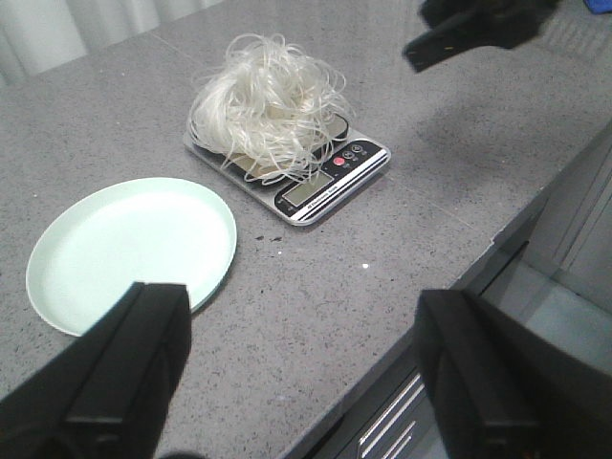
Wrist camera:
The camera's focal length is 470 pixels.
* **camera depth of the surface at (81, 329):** 376 millimetres
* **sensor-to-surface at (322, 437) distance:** 351 millimetres
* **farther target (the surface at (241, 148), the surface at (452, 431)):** The surface at (241, 148)
